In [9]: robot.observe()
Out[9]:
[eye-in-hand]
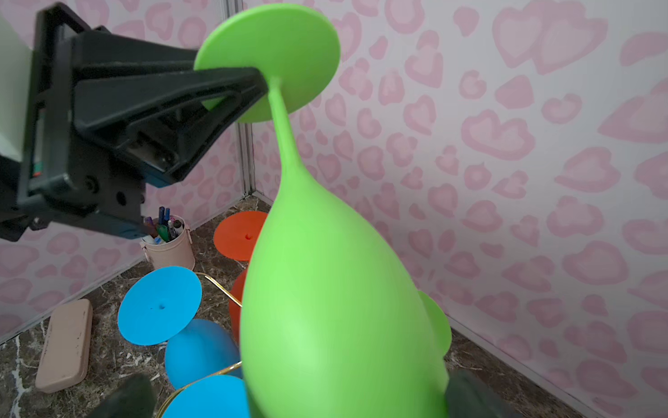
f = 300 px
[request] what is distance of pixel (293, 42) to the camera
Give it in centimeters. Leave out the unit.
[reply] 13.5
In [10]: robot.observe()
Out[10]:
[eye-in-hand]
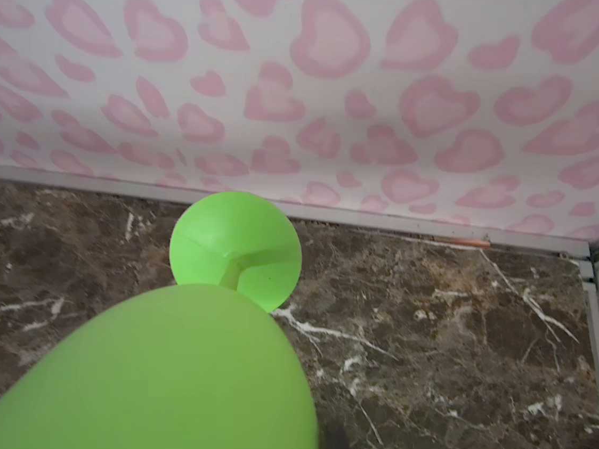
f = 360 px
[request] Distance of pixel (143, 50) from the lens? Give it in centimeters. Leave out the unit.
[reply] 35.9
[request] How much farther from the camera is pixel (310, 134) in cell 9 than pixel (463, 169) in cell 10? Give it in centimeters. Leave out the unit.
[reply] 31.9
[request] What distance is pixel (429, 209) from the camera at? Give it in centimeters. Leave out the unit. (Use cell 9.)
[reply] 63.1
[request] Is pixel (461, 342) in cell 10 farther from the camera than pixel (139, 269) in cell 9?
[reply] Nope.
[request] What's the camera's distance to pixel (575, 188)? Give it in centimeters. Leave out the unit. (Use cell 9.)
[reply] 48.1
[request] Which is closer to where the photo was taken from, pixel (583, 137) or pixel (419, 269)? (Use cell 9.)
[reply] pixel (583, 137)
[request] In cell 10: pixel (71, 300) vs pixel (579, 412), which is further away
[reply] pixel (71, 300)
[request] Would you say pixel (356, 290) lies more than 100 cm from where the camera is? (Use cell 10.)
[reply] Nope.
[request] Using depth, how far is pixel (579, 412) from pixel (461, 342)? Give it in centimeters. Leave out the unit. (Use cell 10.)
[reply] 14.4
